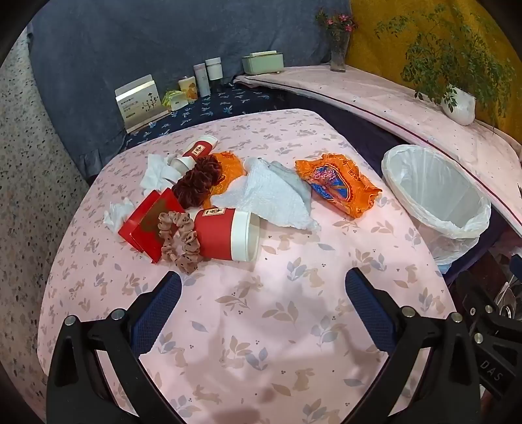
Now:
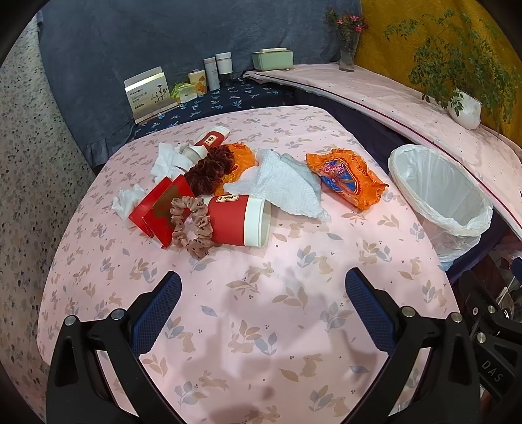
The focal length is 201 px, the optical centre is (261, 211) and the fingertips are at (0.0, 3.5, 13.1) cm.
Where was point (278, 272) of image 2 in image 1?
[267, 286]
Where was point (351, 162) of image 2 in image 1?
[342, 167]
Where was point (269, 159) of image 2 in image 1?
[257, 169]
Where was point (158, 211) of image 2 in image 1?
[147, 226]
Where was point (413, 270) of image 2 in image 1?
[409, 278]
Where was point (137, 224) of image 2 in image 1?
[126, 240]
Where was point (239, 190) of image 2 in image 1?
[226, 203]
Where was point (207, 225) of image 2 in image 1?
[193, 241]
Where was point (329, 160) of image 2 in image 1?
[319, 167]
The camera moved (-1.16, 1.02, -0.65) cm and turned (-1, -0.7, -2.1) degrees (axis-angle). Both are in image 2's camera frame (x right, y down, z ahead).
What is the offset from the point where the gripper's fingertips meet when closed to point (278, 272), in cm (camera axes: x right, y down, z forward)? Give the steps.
Same point in image 1: (267, 286)
Lens distortion: small
Without the rotation = (267, 286) rotated by (1, 0.7, 2.1) degrees = (267, 282)
Parallax in x = 267 - 278 = -11 px
Pixels from centre = 267 - 261 = 6 px
Depth = (focal length * move right - pixels from centre * move ahead) / parallax = (201 * (-1.16) - 6 * (-0.65)) / (-11) = (-233.16 - (-3.9)) / (-11) = -229.26 / (-11) = 20.8 cm
Right of the camera ~ 1.8 cm
Down from the camera ~ 6.5 cm
Offset = (right, down, depth) - fingertips = (1.8, 6.5, 20.8) - (0.0, 3.5, 13.1) = (1.8, 3.0, 7.7) cm
Between the fingers? no
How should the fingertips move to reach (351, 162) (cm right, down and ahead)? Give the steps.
Same point in image 1: (342, 167)
Lens distortion: small
Without the rotation = (342, 167) rotated by (1, 0.7, 2.1) degrees = (347, 166)
Parallax in x = 347 - 351 = -4 px, too small to triangulate
Depth ~ 28.6 cm
Right of the camera ~ 14.0 cm
Down from the camera ~ -7.7 cm
Offset = (right, down, depth) - fingertips = (14.0, -7.7, 28.6) - (0.0, 3.5, 13.1) = (14.0, -11.2, 15.5) cm
Between the fingers? no
